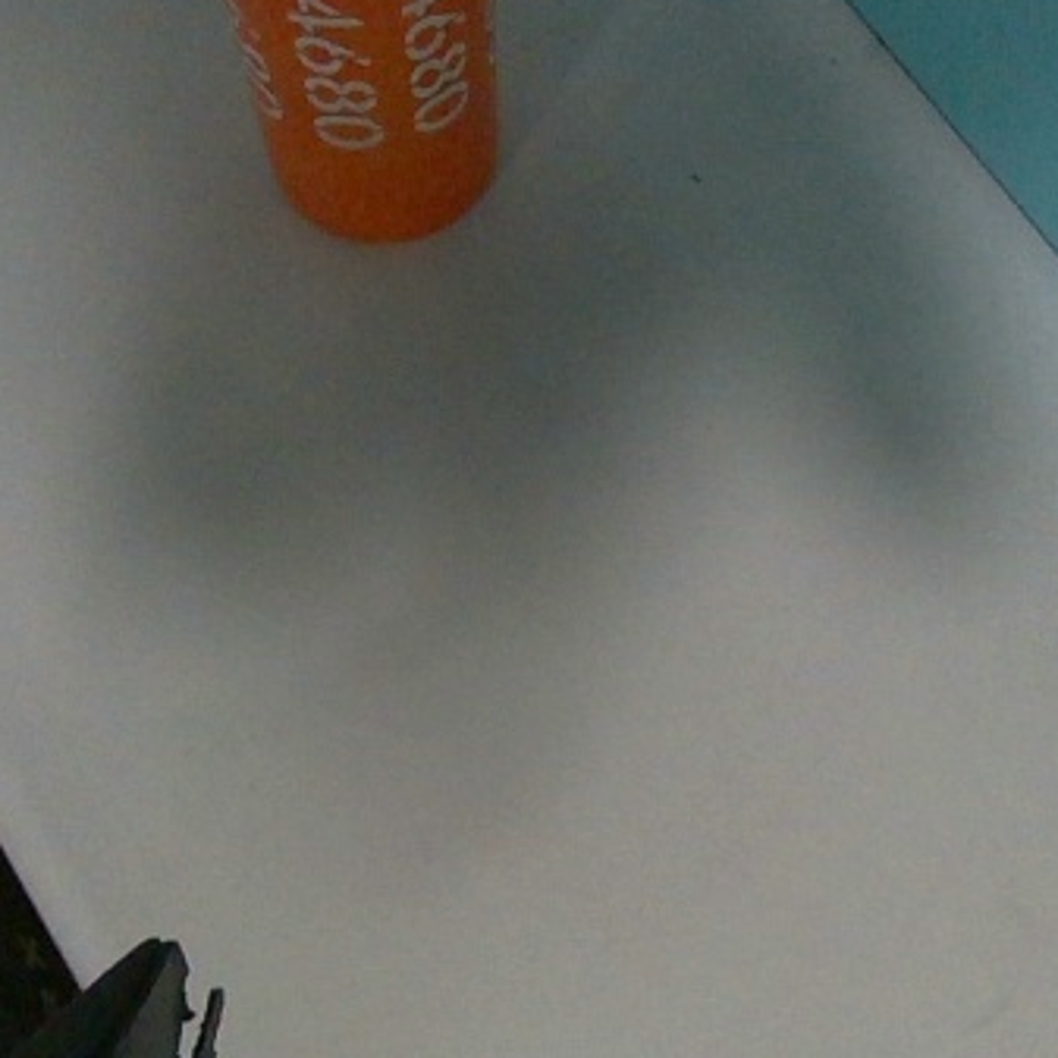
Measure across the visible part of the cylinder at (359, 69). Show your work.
Actual size ≈ 4.2 cm
Opposite edges: (245, 75), (493, 62)
Apparent size = √((493 − 245)² + (75 − 62)²) = 248 px
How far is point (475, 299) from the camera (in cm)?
25.0
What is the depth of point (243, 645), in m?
0.230
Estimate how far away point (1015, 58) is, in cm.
22.0
